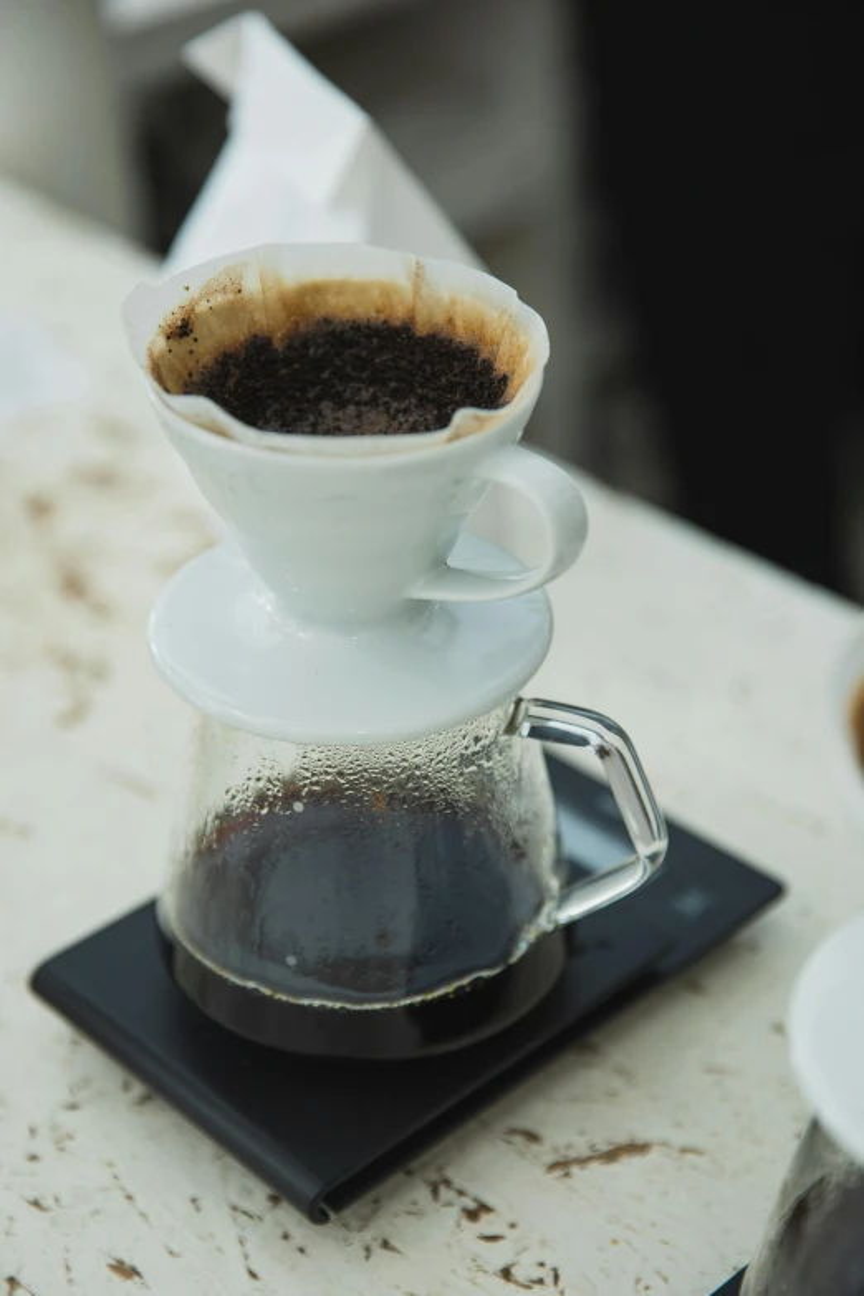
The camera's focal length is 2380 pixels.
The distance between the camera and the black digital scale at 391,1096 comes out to 69.7 cm.
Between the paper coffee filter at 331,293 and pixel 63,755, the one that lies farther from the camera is pixel 63,755.
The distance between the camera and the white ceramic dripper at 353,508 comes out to 60.5 cm.
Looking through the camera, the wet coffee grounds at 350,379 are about 67.1 cm away.
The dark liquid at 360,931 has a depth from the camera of 68.3 cm.
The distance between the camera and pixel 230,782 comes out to 70.1 cm.
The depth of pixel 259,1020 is 70.5 cm.
